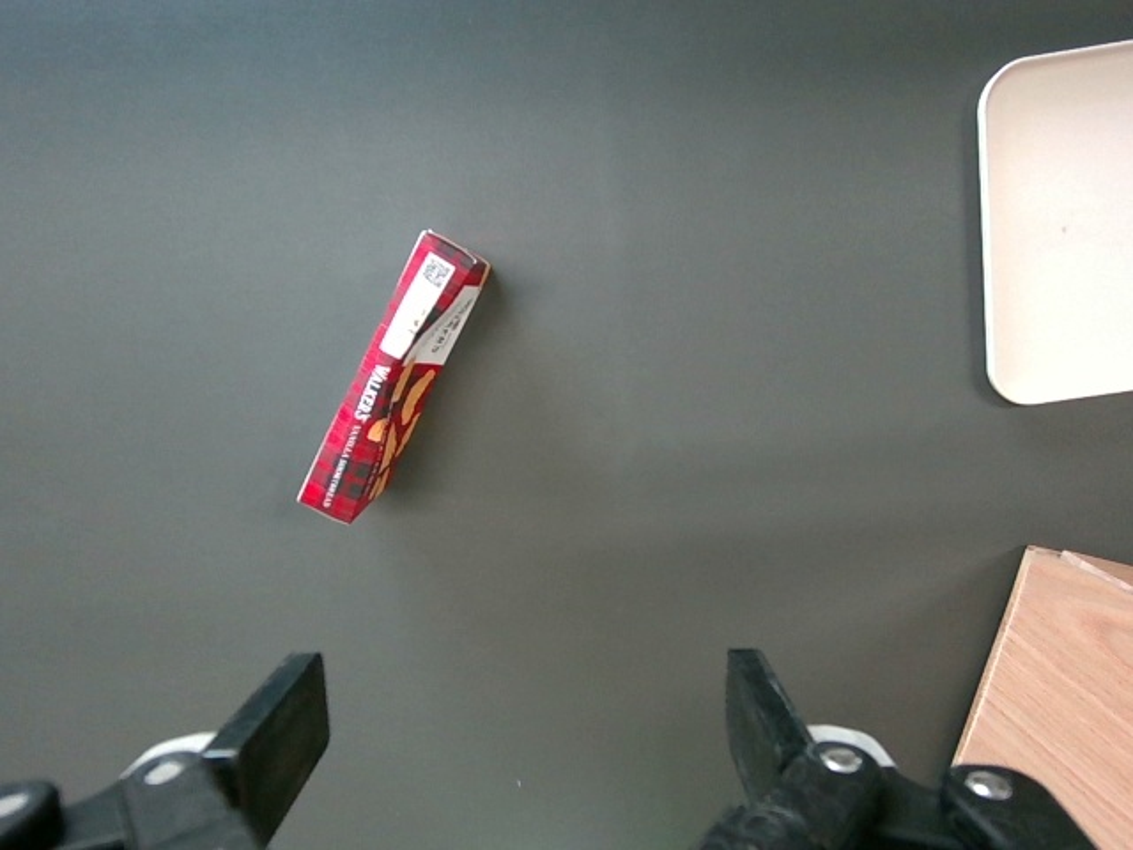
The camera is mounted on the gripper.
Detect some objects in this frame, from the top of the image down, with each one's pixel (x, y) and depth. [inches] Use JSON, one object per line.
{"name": "white plastic tray", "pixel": [1055, 131], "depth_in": 20.9}
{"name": "red biscuit box", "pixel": [439, 284], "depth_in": 17.6}

